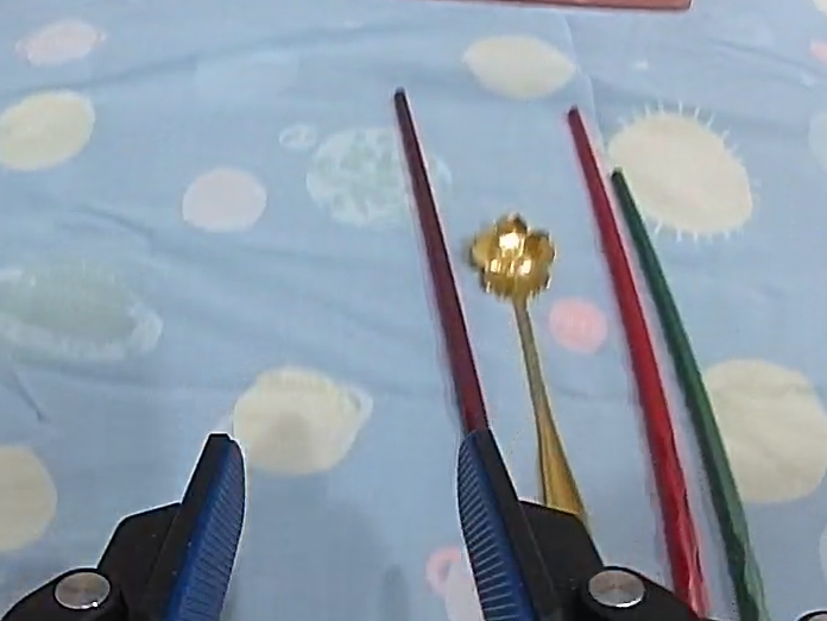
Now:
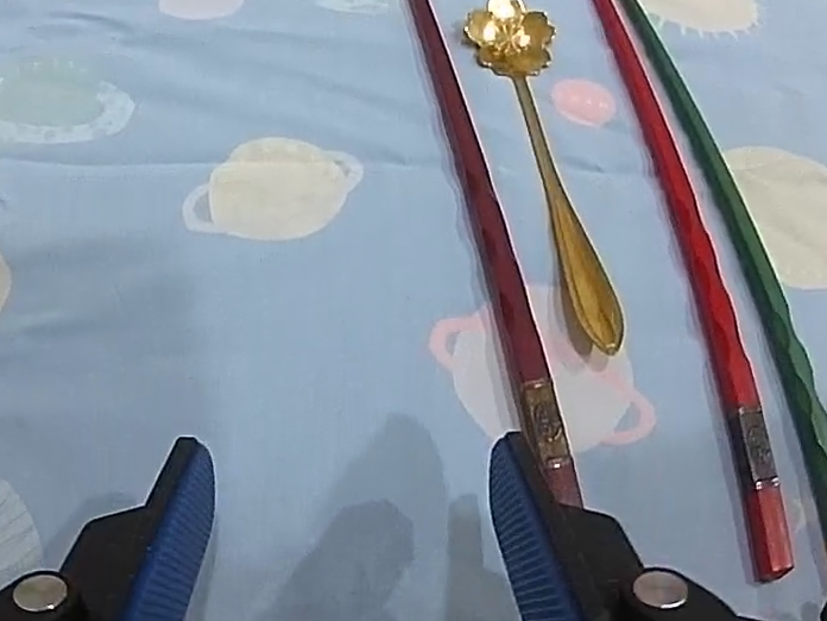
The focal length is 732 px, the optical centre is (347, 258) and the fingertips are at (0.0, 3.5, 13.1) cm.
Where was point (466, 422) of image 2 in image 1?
out of view
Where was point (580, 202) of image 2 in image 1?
[567, 434]
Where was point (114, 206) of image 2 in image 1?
[147, 431]
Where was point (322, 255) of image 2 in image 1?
[336, 489]
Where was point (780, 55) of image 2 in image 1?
[769, 252]
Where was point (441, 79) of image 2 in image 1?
[445, 300]
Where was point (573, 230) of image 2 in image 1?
[559, 463]
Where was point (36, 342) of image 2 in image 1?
[83, 556]
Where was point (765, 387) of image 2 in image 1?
[718, 602]
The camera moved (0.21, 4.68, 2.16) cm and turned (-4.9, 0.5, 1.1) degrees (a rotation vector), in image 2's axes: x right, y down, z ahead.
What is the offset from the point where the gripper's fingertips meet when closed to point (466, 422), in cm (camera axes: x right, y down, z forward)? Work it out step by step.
Same point in image 1: out of view, so can't triangulate
Estimated depth ≈ 15.3 cm
Right of the camera = (x − centre x) × depth / focal length = (466 − 347) × 15.3 / 732 = 2.5 cm
Down from the camera = (y − centre y) × depth / focal length = (422 − 258) × 15.3 / 732 = 3.4 cm
From the fingertips = (right, down, depth) − fingertips = (2.5, 3.4, 15.3) − (0.0, 3.5, 13.1) = (2.5, -0.1, 2.2) cm
Between the fingers? no
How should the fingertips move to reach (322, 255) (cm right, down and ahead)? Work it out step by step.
Same point in image 1: (336, 489)
Lens distortion: small
With the camera's turn undone = (336, 489) rotated by (4.9, -0.5, -1.1) degrees = (334, 422)
Disparity in y = 422 − 255 = 167 px
Pixels from centre = 422 − 258 = 164 px
Depth = (focal length × move down − pixels from centre × move ahead) / disparity = (732 × 4.68 − 164 × 2.16) / 167 = (3425.76 − 354.24) / 167 = 3071.52 / 167 = 18.4 cm
Right of the camera = (x − centre x) × depth / focal length = (322 − 347) × 18.4 / 732 = -0.6 cm
Down from the camera = (y − centre y) × depth / focal length = (255 − 258) × 18.4 / 732 = -0.1 cm
From the fingertips = (right, down, depth) − fingertips = (-0.6, -0.1, 18.4) − (0.0, 3.5, 13.1) = (-0.6, -3.6, 5.3) cm
Between the fingers? no
